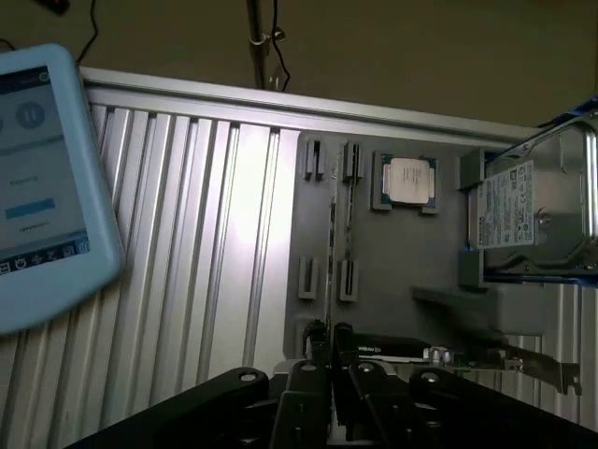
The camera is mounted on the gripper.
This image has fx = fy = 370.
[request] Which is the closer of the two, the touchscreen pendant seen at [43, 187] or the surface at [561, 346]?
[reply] The touchscreen pendant seen at [43, 187] is in front.
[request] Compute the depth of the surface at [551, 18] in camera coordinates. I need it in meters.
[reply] I'd estimate 1.376 meters.
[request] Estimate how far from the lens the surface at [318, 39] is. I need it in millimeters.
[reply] Roughly 1286 millimeters.
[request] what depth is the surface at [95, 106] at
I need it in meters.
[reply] 0.348 meters.
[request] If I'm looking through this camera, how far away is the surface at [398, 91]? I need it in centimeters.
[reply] About 128.0 centimeters from the camera.
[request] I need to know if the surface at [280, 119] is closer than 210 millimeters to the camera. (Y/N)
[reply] N
